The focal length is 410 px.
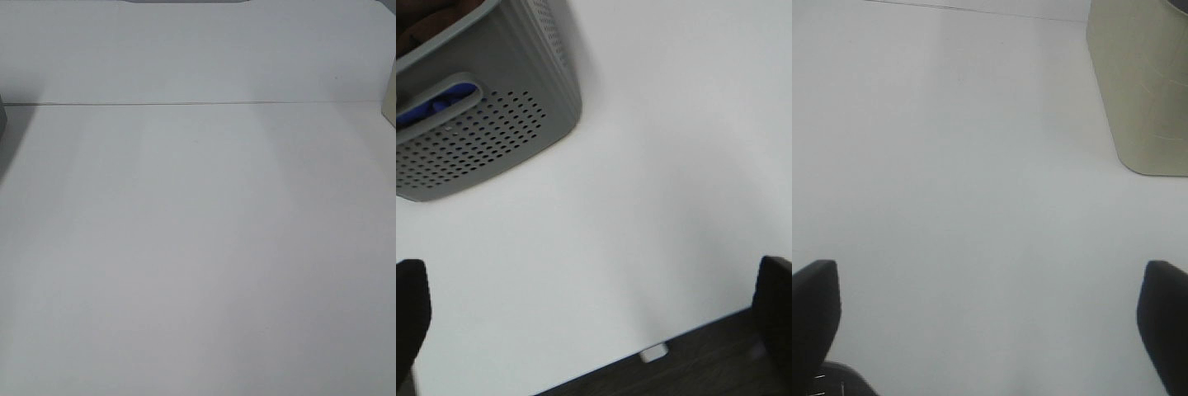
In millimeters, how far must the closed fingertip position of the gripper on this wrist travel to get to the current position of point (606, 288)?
263

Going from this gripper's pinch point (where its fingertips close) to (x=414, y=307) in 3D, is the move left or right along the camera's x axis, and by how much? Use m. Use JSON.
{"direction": "left", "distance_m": 0.047}

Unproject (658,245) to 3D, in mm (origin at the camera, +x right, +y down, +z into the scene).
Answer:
(59, 43, 375)

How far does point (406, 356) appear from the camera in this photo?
0.354 feet

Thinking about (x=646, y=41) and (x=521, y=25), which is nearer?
(x=521, y=25)

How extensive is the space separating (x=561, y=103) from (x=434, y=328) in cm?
26.0

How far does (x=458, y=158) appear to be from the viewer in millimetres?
390

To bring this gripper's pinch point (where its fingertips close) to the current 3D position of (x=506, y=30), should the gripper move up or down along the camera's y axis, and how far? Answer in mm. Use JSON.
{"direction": "up", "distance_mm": 145}

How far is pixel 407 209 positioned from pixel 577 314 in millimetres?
241

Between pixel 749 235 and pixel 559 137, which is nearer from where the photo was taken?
pixel 749 235

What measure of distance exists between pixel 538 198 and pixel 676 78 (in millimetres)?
192

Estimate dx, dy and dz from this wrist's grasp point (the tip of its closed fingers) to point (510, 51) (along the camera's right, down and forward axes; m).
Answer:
(-0.062, -0.136, 0.180)

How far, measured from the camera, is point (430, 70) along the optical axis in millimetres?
283

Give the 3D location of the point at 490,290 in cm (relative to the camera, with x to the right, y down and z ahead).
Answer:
(-10.4, 9.3, 41.4)

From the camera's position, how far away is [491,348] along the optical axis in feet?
1.302

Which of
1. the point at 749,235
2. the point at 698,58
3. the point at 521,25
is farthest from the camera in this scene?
the point at 698,58

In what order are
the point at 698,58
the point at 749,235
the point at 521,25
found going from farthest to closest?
1. the point at 698,58
2. the point at 749,235
3. the point at 521,25

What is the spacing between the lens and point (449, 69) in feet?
0.951

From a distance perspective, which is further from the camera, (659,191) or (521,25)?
(659,191)

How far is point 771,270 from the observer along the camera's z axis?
0.113 meters

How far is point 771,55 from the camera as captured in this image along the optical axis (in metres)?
0.401

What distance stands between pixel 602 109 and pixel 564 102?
5.9cm

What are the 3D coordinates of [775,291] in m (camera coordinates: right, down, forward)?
(0.048, 0.025, 0.111)

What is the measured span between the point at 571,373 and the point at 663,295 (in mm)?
106

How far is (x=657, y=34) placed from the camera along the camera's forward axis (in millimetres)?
449

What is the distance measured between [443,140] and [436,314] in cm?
18.3

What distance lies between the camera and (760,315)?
121 millimetres
